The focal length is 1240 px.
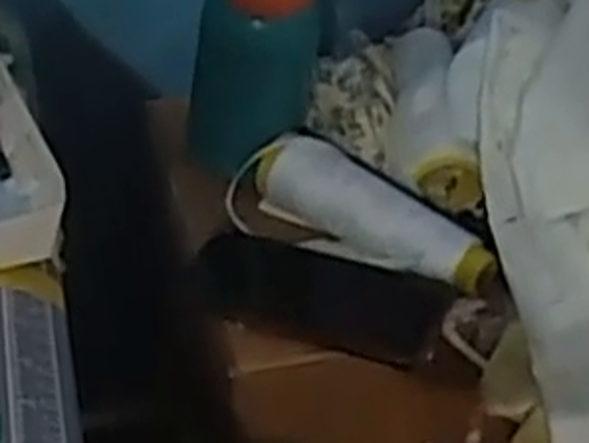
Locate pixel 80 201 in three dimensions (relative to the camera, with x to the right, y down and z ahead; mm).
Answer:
(-195, -18, 1120)

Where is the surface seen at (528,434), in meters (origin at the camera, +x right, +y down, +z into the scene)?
(0.152, 0.139, 0.838)

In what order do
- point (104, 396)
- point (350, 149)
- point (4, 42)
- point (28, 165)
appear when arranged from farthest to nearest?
point (104, 396) → point (350, 149) → point (4, 42) → point (28, 165)

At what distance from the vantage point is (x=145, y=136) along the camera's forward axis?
1.058m

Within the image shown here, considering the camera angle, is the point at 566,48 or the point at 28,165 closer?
the point at 28,165

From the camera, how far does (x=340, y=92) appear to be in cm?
96.8

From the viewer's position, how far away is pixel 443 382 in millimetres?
811

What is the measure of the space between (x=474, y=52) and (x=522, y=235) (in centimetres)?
15.4

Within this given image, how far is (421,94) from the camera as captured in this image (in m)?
0.924

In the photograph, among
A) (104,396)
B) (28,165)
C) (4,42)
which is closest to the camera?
(28,165)

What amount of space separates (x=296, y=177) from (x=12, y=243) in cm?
36.2

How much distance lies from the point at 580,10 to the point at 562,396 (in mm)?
241

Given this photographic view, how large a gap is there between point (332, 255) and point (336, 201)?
0.135ft

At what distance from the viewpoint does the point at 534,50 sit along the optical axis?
2.753 feet

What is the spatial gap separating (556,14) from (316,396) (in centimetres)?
30.2

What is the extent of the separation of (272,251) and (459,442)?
19.0cm

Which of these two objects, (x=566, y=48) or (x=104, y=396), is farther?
(x=104, y=396)

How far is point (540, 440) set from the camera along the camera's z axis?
83.5 centimetres

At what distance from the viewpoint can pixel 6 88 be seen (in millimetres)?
641

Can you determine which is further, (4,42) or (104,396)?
(104,396)

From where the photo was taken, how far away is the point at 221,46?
2.824ft

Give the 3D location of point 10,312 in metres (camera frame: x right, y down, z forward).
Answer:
(-0.131, 0.042, 0.566)

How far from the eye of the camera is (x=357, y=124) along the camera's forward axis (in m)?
0.952
